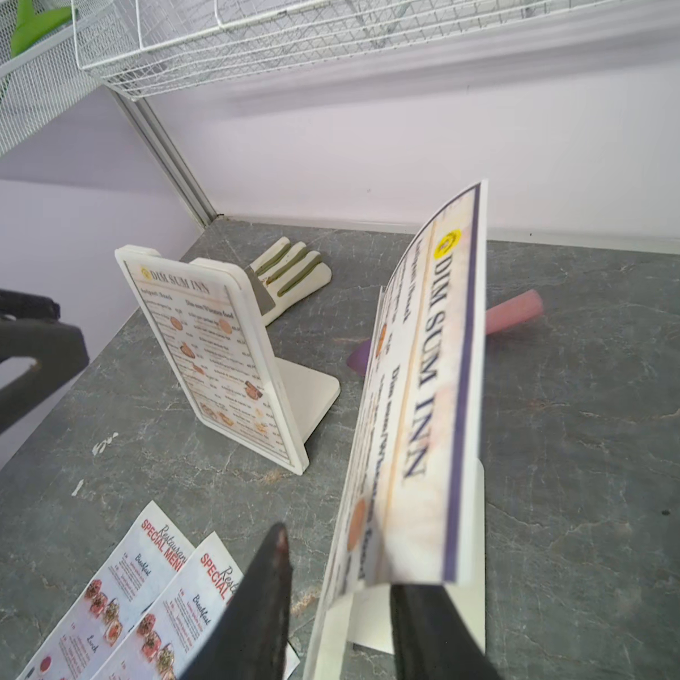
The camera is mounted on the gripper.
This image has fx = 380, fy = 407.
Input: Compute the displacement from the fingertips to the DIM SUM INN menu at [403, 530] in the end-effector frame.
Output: 0.5 in right, then 0.7 in up, then 0.3 in back
